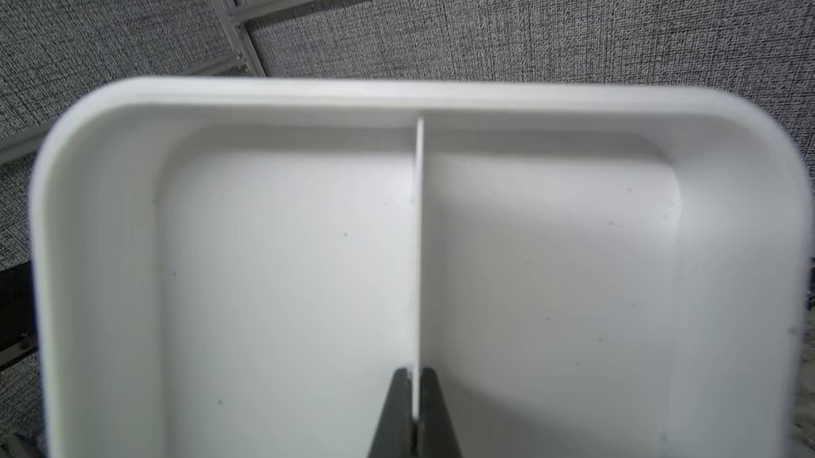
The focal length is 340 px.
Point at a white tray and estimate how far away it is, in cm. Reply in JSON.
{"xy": [287, 237], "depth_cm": 10.0}
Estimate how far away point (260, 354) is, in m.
0.102
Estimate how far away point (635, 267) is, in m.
0.101
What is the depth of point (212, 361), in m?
0.101
